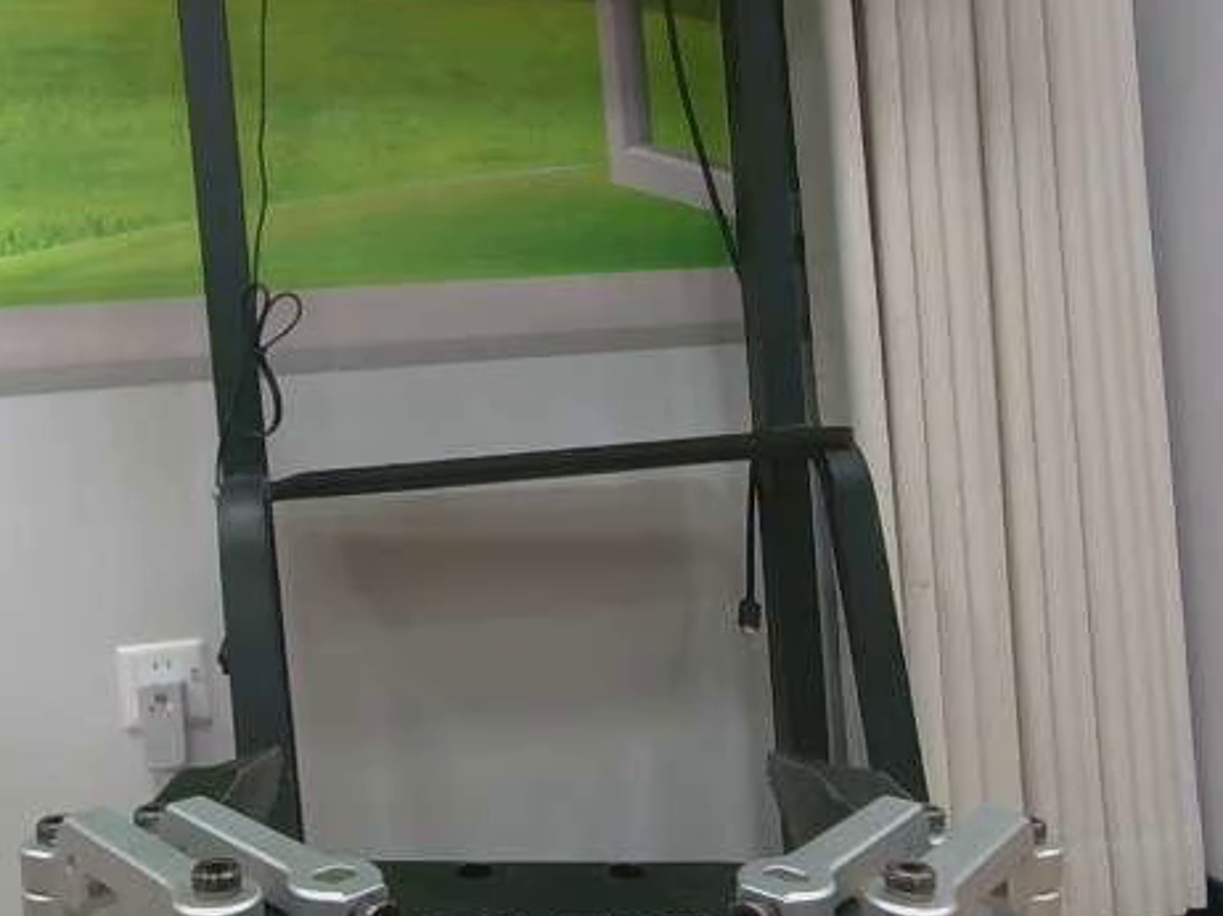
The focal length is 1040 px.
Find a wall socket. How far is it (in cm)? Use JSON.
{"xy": [160, 660], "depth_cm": 102.4}
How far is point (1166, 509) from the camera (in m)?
1.082
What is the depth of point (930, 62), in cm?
101.2
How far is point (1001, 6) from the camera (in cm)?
102.7
